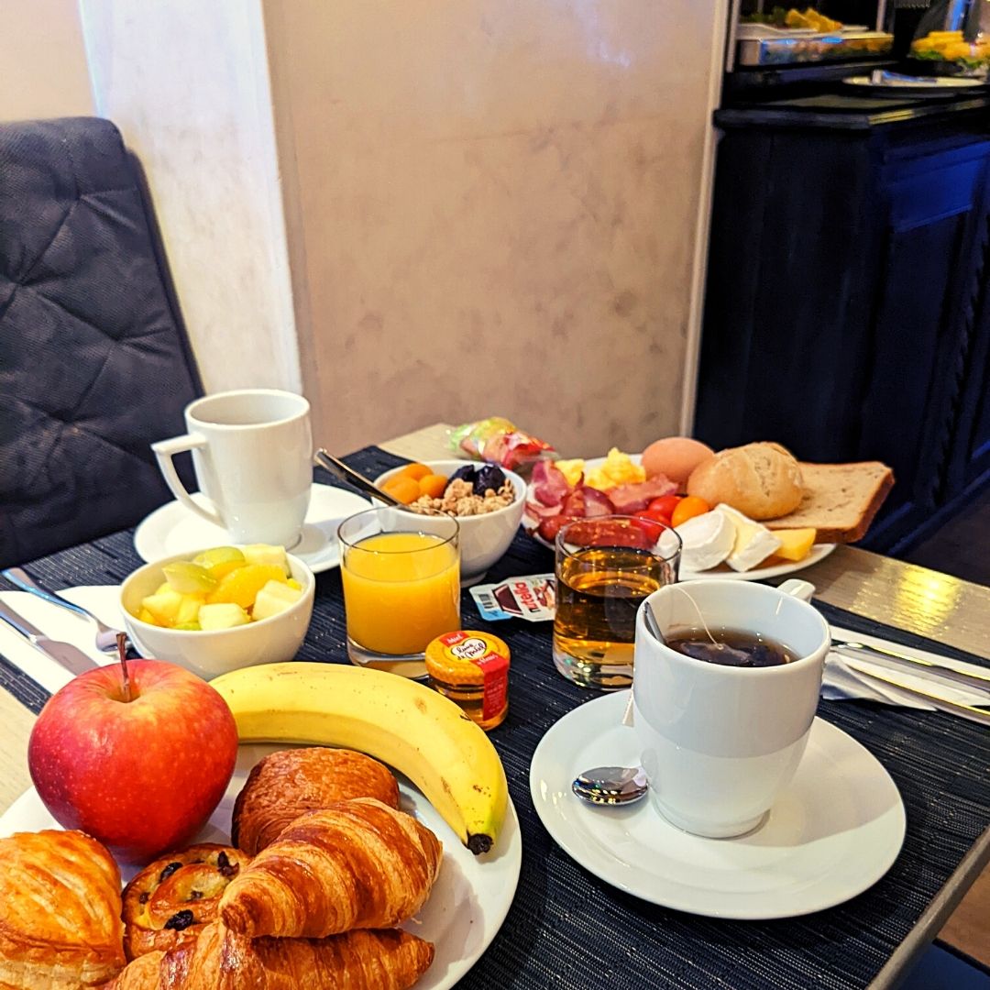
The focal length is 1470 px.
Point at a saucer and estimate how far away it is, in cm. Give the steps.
Pixel: (722, 873)
Opposite edges: (533, 801), (898, 852)
Size in the image = sqrt((898 - 533)^2 + (852 - 801)^2) = 369 px
Actual size: about 15.5 cm
Distance = focal length * actual size / size in the image = 1470 * 15.5 / 369 = 61.7 cm
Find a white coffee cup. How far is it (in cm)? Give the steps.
Pixel: (726, 706)
Opposite edges: (700, 834), (750, 581)
Size in the image = sqrt((750 - 700)^2 + (834 - 581)^2) = 258 px
Actual size: about 10.7 cm
Distance = focal length * actual size / size in the image = 1470 * 10.7 / 258 = 61.0 cm
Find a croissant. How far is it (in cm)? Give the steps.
Pixel: (335, 874)
Opposite edges: (220, 911), (437, 841)
Size in the image = sqrt((437 - 220)^2 + (911 - 841)^2) = 228 px
Actual size: about 8.4 cm
Distance = focal length * actual size / size in the image = 1470 * 8.4 / 228 = 54.2 cm
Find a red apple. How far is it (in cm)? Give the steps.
Pixel: (135, 755)
Opposite edges: (32, 775), (236, 738)
Size in the image = sqrt((236 - 32)^2 + (775 - 738)^2) = 207 px
Actual size: about 8.5 cm
Distance = focal length * actual size / size in the image = 1470 * 8.5 / 207 = 60.4 cm
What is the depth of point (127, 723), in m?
0.600
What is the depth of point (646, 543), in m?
0.793
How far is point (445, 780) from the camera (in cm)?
62.3
